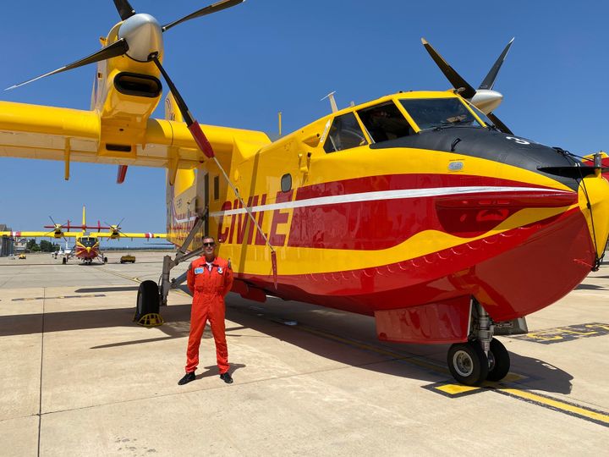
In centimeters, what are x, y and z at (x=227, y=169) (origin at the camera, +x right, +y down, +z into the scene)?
(-170, -130, 938)

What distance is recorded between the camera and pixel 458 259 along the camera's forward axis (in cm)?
418

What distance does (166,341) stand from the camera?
7094mm

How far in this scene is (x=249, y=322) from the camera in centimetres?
898

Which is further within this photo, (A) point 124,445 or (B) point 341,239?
(B) point 341,239

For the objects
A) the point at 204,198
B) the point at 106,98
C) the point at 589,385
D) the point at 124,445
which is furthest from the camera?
the point at 204,198

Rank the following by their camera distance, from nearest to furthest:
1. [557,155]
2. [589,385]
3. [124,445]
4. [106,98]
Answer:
[124,445] < [557,155] < [589,385] < [106,98]

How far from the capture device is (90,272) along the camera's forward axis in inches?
1041

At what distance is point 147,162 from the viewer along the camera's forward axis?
33.6 ft

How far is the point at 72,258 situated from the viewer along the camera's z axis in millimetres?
51000

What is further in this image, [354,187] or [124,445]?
[354,187]

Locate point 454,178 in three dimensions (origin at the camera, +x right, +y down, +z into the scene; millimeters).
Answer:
(1472, -485, 4152)

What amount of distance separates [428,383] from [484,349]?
2.41 ft

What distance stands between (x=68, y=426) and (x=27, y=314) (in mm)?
8033

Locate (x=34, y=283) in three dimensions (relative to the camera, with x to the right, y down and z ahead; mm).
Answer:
(-12436, 2511, 19484)

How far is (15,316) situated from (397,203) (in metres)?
9.56

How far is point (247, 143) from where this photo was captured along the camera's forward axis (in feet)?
28.9

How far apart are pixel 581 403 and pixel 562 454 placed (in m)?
1.44

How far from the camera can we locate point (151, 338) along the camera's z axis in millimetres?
7410

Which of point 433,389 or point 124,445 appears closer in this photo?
point 124,445

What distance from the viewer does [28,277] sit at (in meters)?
23.2

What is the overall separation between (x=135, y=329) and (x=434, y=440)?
21.3 feet

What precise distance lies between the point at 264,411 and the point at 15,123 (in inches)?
266
